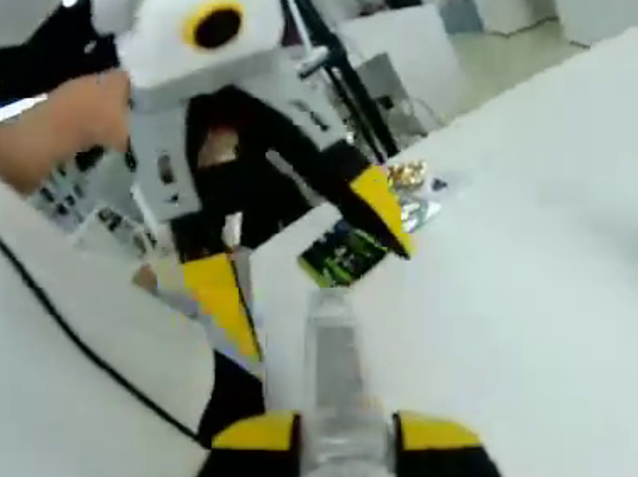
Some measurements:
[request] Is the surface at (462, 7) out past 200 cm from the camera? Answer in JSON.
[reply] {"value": true}
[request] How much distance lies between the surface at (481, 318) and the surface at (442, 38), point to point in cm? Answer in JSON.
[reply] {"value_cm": 201.7}
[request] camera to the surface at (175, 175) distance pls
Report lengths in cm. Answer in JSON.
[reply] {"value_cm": 14.5}
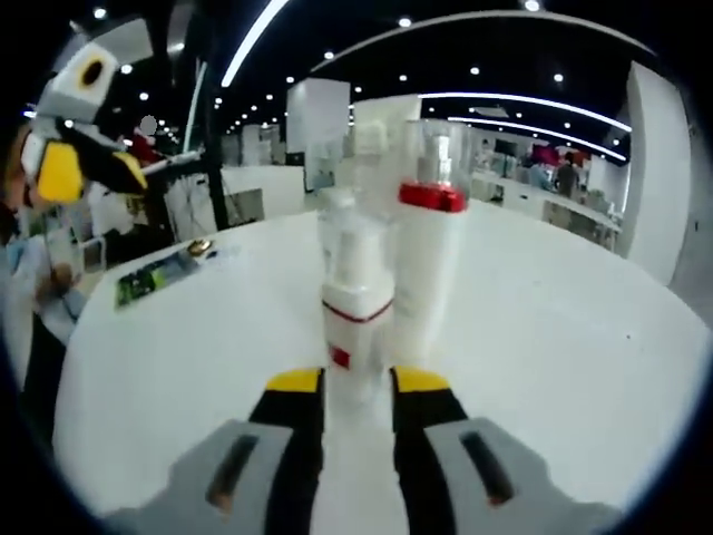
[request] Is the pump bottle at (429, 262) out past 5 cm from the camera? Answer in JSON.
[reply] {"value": true}
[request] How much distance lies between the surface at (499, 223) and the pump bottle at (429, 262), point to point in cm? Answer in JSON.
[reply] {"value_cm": 54.6}
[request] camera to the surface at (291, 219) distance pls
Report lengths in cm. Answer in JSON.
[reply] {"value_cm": 50.5}
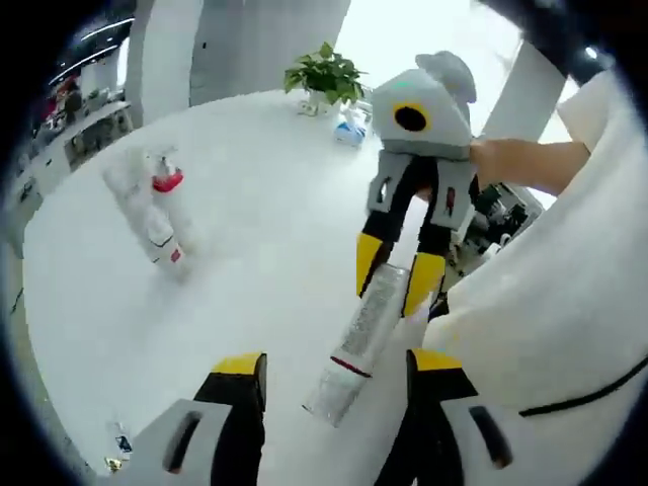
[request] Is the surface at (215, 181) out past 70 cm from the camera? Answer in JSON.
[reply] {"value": false}
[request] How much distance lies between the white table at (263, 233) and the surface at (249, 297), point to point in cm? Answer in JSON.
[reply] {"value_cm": 11.7}
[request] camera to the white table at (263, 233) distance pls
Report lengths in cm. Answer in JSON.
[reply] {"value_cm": 33.8}
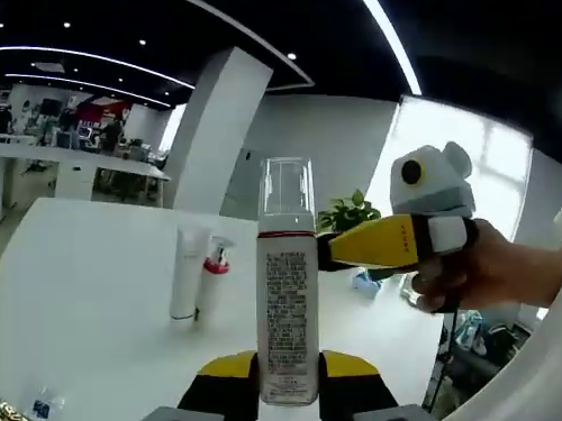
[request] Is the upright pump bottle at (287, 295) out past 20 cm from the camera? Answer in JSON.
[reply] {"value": false}
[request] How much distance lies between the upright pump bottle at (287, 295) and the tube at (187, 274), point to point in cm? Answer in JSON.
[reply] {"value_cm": 27.9}
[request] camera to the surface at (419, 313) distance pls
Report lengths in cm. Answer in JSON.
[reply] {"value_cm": 78.5}
